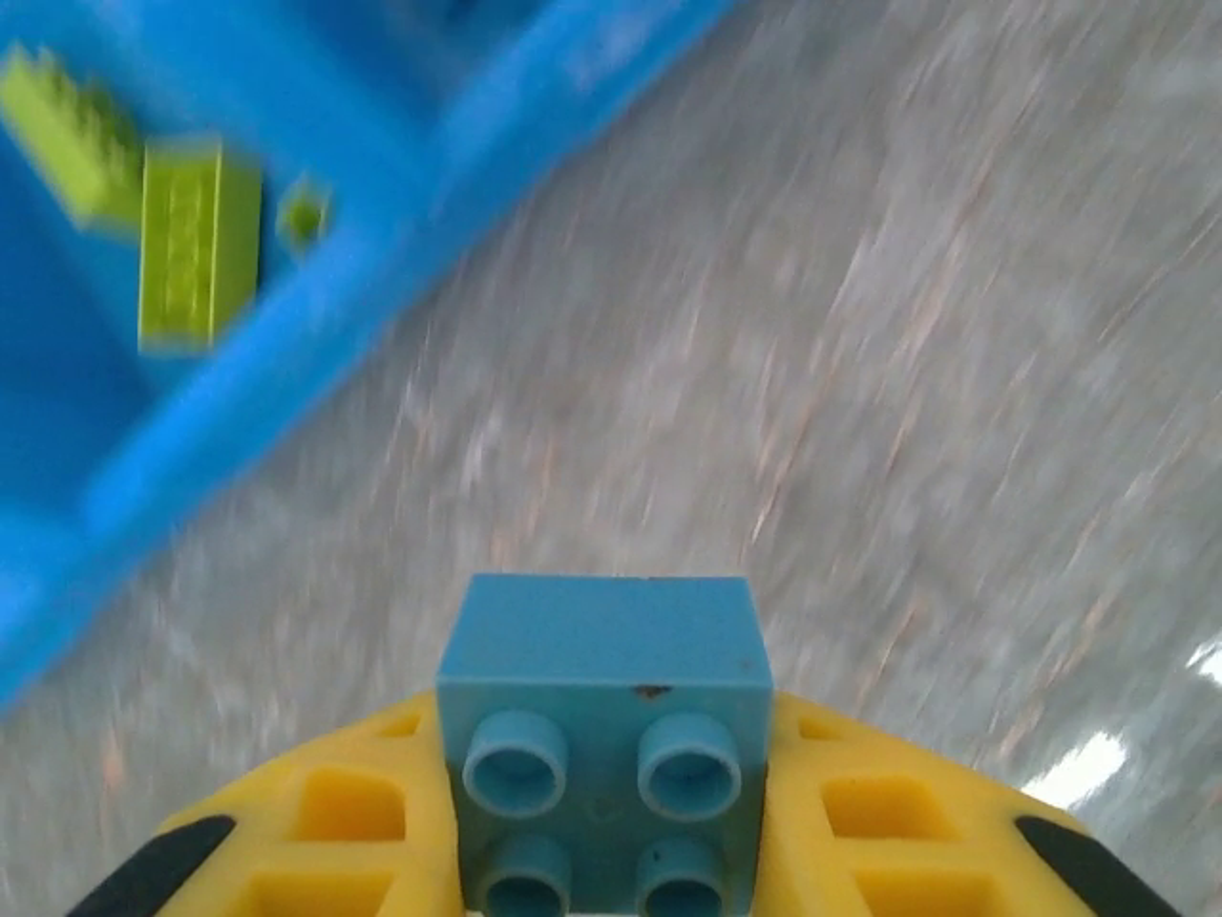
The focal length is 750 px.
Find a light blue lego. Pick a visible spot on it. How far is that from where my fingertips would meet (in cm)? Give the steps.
Where the fingertips would meet: at (621, 733), depth ≈ 9.3 cm
Light blue lego: at (604, 705), depth ≈ 6.8 cm
Forward = object depth - fingertip depth = 6.8 - 9.3 = -2.5 cm
Right of the fingertips ≈ -0.2 cm
Down from the fingertips ≈ -1.2 cm
Total distance = √(forward² + right² + down²) = √((-2.5)² + (-0.2)² + (-1.2)²) = 2.8 cm
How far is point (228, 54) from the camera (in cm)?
14.9
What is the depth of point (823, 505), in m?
0.214
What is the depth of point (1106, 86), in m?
0.192
